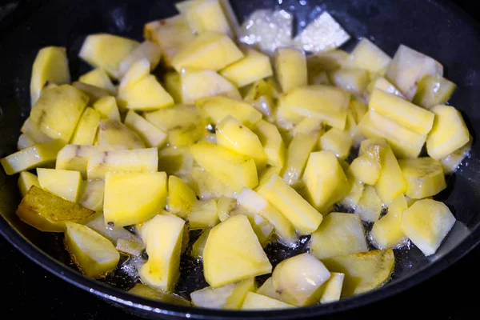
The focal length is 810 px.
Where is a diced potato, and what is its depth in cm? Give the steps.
Position in the image: (49, 210)
Endpoints: (18, 206), (93, 214)
Span in the image = sqrt((93 - 18)^2 + (214 - 206)^2) = 75 px
True span: about 3.7 cm
Depth = focal length * true span / span in the image = 810 * 3.7 / 75 = 40.0 cm
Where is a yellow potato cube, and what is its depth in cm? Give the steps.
Position in the image: (162, 251)
Endpoints: (159, 288), (166, 215)
Span in the image = sqrt((166 - 159)^2 + (288 - 215)^2) = 73 px
True span: about 3.5 cm
Depth = focal length * true span / span in the image = 810 * 3.5 / 73 = 38.8 cm
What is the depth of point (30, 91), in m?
0.464
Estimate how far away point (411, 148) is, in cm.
44.4
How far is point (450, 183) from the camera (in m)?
0.443
